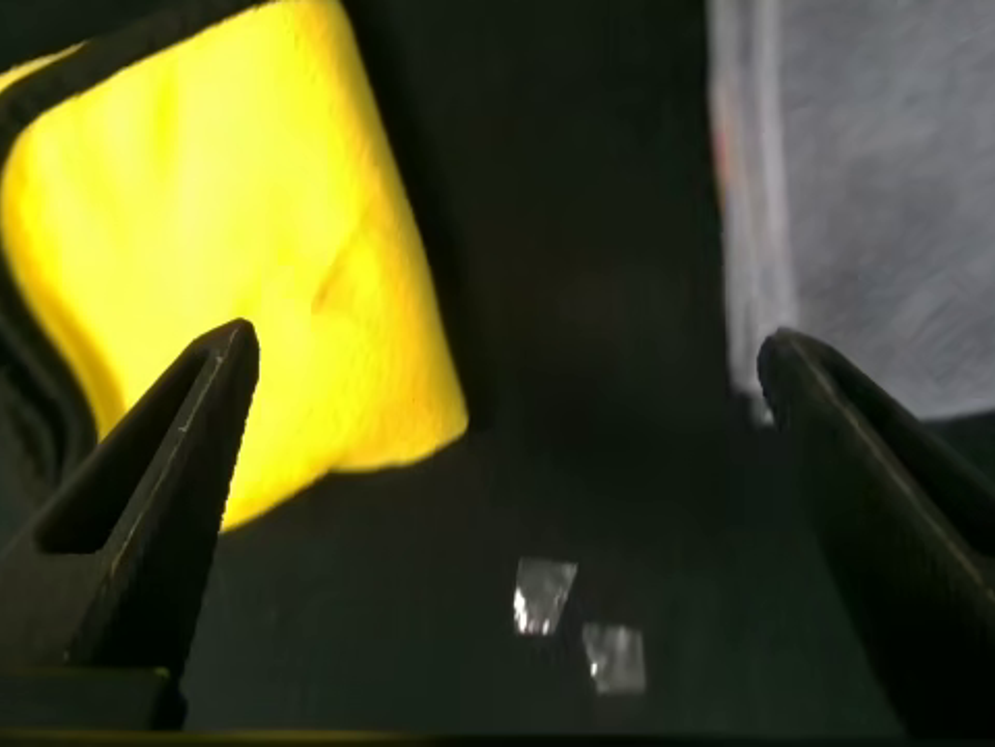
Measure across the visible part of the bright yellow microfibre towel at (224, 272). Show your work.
Actual size ≈ 12.3 cm
Endpoints: (147, 57), (301, 486)
Apparent size = √((301 - 147)² + (486 - 57)²) = 456 px
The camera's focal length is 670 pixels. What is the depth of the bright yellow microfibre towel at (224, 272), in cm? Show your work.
Depth = focal length · actual size / apparent size = 670 · 12.3 / 456 = 18.1 cm
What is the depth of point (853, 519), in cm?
9.1
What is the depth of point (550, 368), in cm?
22.2
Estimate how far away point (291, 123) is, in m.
0.18
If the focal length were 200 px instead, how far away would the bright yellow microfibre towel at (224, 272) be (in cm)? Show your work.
Depth = focal length · actual size / apparent size = 200 · 12.3 / 456 = 5.4 cm
